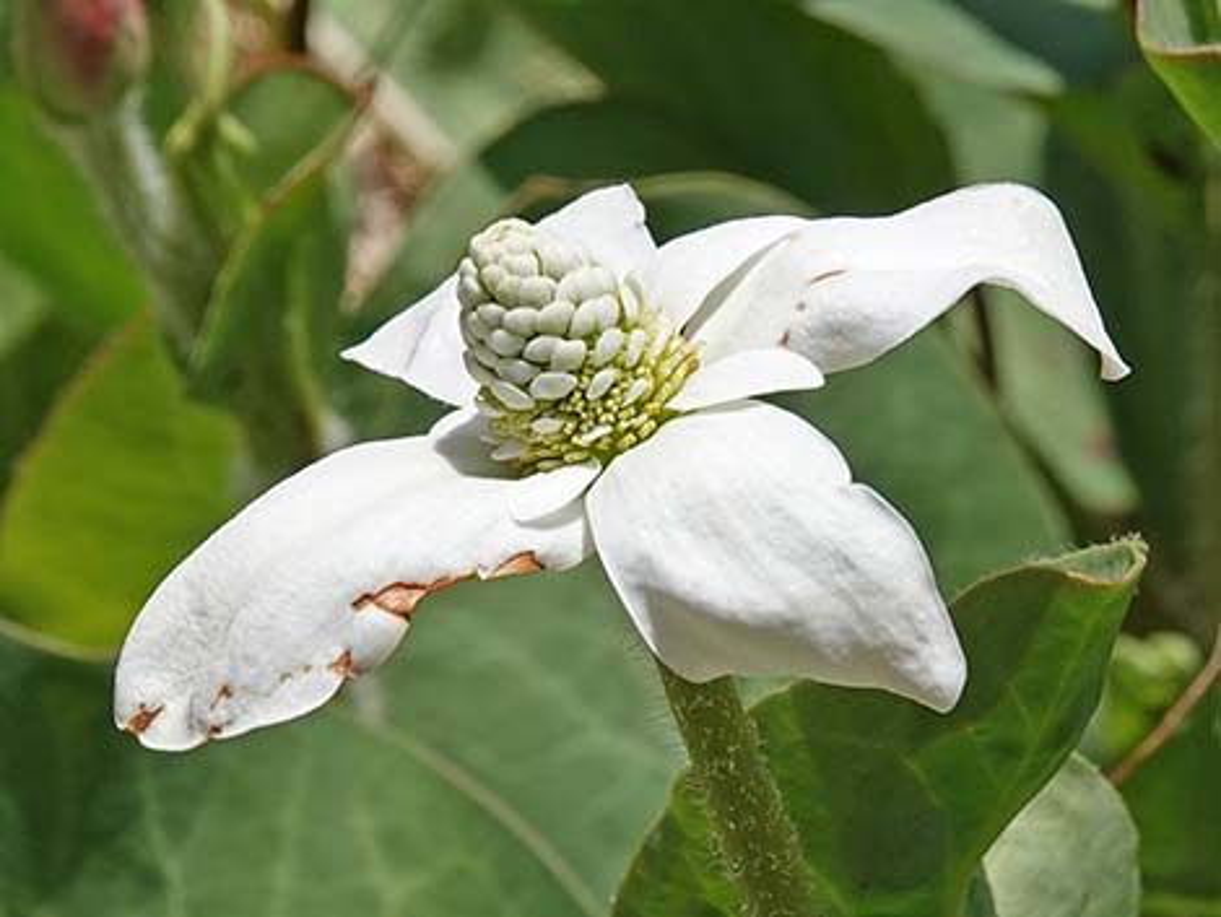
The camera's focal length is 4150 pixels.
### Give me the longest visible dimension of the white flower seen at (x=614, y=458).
1.5in.

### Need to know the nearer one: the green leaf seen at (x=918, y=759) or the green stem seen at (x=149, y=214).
The green leaf.

